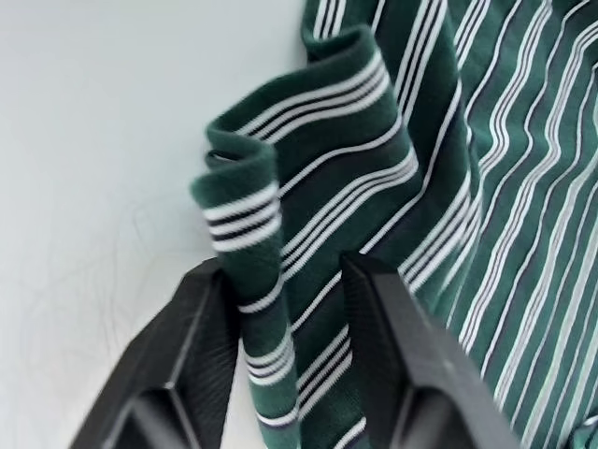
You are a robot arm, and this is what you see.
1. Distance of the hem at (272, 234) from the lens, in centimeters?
I'd estimate 7.7 centimeters.
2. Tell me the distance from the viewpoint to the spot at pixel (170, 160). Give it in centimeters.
The camera is 9.0 centimeters from the spot at pixel (170, 160).
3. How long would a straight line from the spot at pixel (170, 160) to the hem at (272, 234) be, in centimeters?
Just about 4.3 centimeters.
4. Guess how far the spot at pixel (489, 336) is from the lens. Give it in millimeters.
It's roughly 141 millimeters from the lens.
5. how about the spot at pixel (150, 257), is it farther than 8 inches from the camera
no
